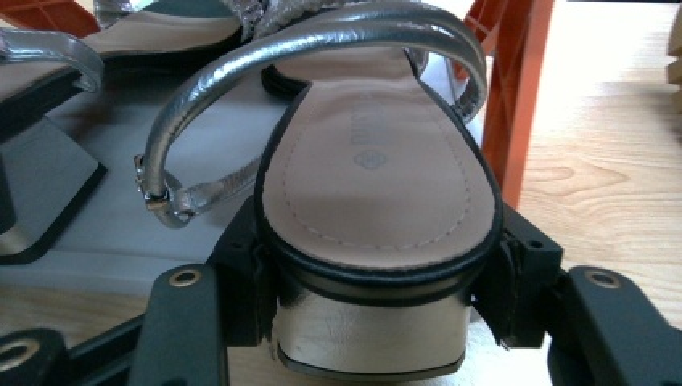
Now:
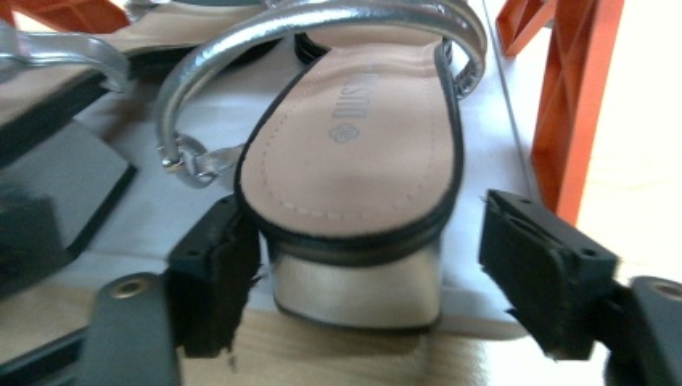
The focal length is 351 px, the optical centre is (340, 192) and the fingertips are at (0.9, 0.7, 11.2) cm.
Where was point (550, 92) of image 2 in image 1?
[493, 109]
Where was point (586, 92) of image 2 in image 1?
[520, 110]
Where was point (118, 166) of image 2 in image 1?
[88, 165]
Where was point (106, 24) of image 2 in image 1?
[75, 28]
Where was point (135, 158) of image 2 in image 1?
[105, 159]
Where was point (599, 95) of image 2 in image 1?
[530, 113]
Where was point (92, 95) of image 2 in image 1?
[65, 94]
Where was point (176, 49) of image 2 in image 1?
[149, 54]
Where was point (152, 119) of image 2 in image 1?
[121, 123]
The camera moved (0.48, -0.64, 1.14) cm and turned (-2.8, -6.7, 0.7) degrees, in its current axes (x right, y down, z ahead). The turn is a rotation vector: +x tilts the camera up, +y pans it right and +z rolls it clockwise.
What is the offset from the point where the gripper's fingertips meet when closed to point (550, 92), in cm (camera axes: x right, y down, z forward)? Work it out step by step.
In image 1: (493, 109)
Lens distortion: small
Without the rotation = (493, 109) rotated by (2.8, 6.7, -0.7) degrees = (546, 83)
Shift in y = 83 - 92 = -9 px, too small to triangulate
Estimated depth: about 12.7 cm
Right of the camera = (x - centre x) * depth / focal length = (550 - 340) * 12.7 / 351 = 7.6 cm
Down from the camera = (y - centre y) * depth / focal length = (92 - 192) * 12.7 / 351 = -3.6 cm
Offset = (right, down, depth) - fingertips = (7.6, -3.6, 12.7) - (0.9, 0.7, 11.2) = (6.7, -4.3, 1.5) cm
Between the fingers? no
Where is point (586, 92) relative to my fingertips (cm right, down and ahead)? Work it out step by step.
In image 1: (520, 110)
Lens distortion: small
Without the rotation = (520, 110) rotated by (2.8, 6.7, -0.7) degrees = (577, 82)
Shift in y = 82 - 92 = -10 px
Pixels from centre = 82 - 192 = -110 px
Depth = (focal length * move down - pixels from centre * move ahead) / shift = (351 * (-0.64) - (-110) * 1.14) / (-10) = (-224.64 - (-125.4)) / (-10) = -99.24 / (-10) = 9.9 cm
Right of the camera = (x - centre x) * depth / focal length = (586 - 340) * 9.9 / 351 = 6.9 cm
Down from the camera = (y - centre y) * depth / focal length = (92 - 192) * 9.9 / 351 = -2.8 cm
Offset = (right, down, depth) - fingertips = (6.9, -2.8, 9.9) - (0.9, 0.7, 11.2) = (6.0, -3.5, -1.3) cm
Between the fingers? no
